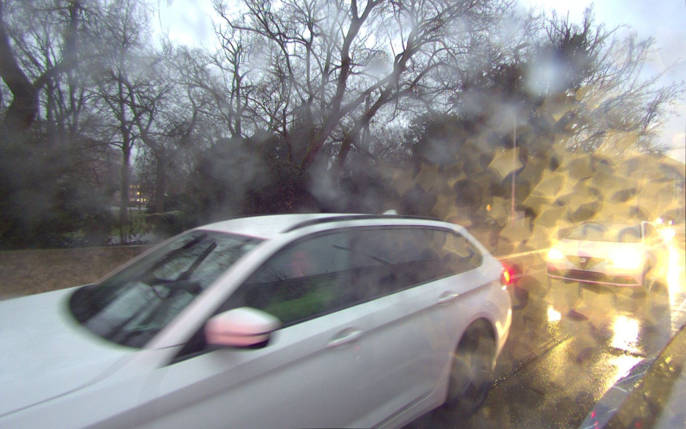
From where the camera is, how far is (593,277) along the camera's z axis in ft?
23.6

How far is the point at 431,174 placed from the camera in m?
14.0

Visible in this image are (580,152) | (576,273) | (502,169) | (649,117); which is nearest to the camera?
(576,273)

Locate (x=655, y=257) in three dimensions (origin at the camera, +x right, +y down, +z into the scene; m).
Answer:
(6.25, 0.90, 7.00)

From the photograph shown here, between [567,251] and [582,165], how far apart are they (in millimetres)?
23218

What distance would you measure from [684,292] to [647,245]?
99 centimetres

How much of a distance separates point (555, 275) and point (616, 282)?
105 centimetres

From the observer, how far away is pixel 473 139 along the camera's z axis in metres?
16.0

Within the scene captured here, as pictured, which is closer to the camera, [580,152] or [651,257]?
[651,257]

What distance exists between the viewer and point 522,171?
19.0m

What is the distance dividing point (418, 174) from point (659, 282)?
30.3 ft

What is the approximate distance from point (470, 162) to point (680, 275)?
8265mm

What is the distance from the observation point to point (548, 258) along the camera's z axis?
7591 mm

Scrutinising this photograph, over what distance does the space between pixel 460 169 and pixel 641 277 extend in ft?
27.6

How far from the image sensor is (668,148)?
42.8 m

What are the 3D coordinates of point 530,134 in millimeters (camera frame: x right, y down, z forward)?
(11009, -4167, 20298)

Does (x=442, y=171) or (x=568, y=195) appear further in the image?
(x=568, y=195)

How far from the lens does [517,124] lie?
65.7 feet

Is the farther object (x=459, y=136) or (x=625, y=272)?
(x=459, y=136)

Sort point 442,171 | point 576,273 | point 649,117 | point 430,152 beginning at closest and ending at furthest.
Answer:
point 576,273, point 442,171, point 430,152, point 649,117

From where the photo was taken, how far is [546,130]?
18682 mm

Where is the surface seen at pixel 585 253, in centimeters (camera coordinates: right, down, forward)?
(508, 85, 729)

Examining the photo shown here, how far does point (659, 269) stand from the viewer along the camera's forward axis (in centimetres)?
762
